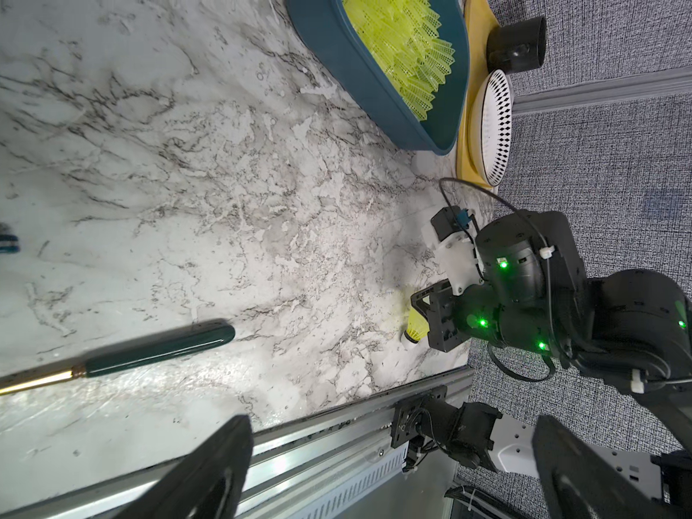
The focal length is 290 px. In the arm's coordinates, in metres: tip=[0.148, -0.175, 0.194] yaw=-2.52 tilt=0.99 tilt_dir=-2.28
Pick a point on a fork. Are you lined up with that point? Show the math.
Fork: at (156, 349)
Going straight down, the gripper lands at: (162, 303)
Offset right in the picture: about -0.011 m
Offset up in the picture: about -0.024 m
Picture right, in the arm's axes = (cos(yaw), sin(yaw)) = (cos(-2.52), sin(-2.52)) = (-0.813, -0.582)
Picture up, in the arm's axes = (-sin(yaw), cos(yaw)) = (0.582, -0.813)
Move = offset right * picture right + offset up * picture up = -0.011 * (-0.813, -0.582) + (-0.024) * (0.582, -0.813) = (-0.005, 0.026) m
New position = tip + move = (0.148, -0.175) + (-0.005, 0.026) = (0.143, -0.149) m
Distance to move = sqrt((-0.005)^2 + 0.026^2) = 0.026 m
Lined up (within 0.02 m)? 0.026 >= 0.02, so no
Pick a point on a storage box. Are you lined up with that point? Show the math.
Storage box: at (367, 94)
Going straight down, the gripper lands at: (162, 303)
Offset right in the picture: about 0.184 m
Offset up in the picture: about 0.150 m
Picture right, in the arm's axes = (cos(yaw), sin(yaw)) = (cos(-2.52), sin(-2.52)) = (-0.813, -0.582)
Picture up, in the arm's axes = (-sin(yaw), cos(yaw)) = (0.582, -0.813)
Move = offset right * picture right + offset up * picture up = 0.184 * (-0.813, -0.582) + 0.150 * (0.582, -0.813) = (-0.062, -0.229) m
New position = tip + move = (0.148, -0.175) + (-0.062, -0.229) = (0.086, -0.404) m
Distance to move = sqrt((-0.062)^2 + (-0.229)^2) = 0.237 m
Lined up (within 0.02 m)? 0.237 >= 0.02, so no
